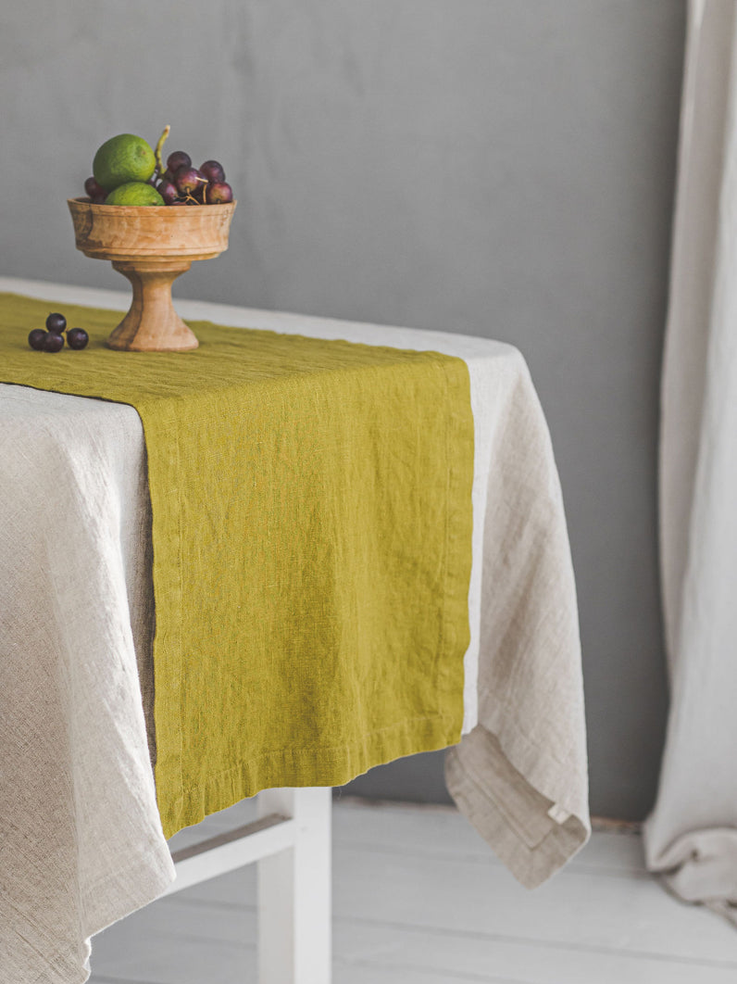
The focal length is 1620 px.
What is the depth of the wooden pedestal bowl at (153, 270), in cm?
148.4
